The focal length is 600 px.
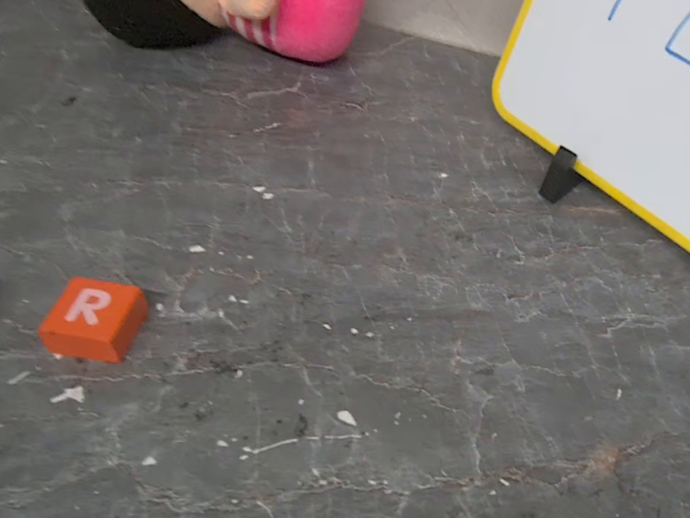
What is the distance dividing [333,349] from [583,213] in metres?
0.182

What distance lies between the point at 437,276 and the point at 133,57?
0.842ft

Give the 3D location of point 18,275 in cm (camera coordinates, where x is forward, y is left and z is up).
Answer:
(33.0, 14.3, -1.0)

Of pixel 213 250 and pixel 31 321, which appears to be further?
pixel 213 250

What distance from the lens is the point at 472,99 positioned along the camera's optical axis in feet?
1.454

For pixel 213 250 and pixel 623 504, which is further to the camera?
pixel 213 250

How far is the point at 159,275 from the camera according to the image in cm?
32.9

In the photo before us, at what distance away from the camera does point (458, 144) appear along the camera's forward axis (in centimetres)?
40.7

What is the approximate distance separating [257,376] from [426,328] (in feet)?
0.267

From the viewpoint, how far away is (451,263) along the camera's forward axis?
1.089 feet

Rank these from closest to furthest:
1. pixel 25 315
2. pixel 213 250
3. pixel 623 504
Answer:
pixel 623 504
pixel 25 315
pixel 213 250

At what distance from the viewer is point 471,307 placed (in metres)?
0.310

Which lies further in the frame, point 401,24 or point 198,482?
point 401,24

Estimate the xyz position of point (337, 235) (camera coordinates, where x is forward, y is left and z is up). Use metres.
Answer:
(0.347, 0.001, 0.011)

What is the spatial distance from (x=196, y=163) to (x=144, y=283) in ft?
0.288

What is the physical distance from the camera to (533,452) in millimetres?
250

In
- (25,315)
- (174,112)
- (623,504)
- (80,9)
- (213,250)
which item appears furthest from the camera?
(80,9)

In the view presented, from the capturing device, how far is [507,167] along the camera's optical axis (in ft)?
1.282

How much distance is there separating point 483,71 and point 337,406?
0.302m

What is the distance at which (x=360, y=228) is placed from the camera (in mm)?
351

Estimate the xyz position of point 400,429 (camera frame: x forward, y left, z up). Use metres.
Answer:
(0.263, -0.025, -0.071)

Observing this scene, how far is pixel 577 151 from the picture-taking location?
36.1cm

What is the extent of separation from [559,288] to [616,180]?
0.080m
